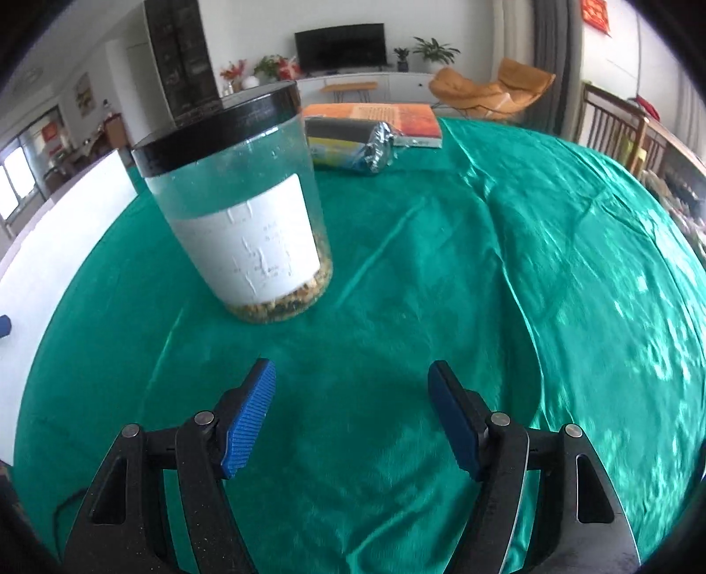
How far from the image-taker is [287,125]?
8.8 cm

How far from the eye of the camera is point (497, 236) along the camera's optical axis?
0.582 feet

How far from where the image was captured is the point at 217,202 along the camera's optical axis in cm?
9.0

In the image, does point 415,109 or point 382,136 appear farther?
point 415,109

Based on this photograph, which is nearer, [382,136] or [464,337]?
[464,337]

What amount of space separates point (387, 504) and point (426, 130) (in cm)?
35.7

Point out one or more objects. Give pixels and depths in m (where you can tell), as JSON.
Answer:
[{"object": "clear plastic jar", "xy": [240, 208]}, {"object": "orange-covered book", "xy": [415, 122], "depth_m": 0.298}]

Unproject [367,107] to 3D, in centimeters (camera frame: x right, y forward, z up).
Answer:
(2.8, 35.0, 28.4)

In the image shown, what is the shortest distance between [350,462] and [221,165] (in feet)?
0.42

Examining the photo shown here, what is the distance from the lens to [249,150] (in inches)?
3.24

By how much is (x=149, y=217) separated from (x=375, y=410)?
0.34 metres

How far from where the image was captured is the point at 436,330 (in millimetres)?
138

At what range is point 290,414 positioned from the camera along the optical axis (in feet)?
0.38

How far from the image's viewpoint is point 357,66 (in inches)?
75.66

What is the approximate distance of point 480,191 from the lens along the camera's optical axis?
0.716 ft

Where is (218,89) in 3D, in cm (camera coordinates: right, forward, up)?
(-140.2, 205.7, 216.3)

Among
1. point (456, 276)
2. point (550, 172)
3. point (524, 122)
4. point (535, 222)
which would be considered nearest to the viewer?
point (456, 276)
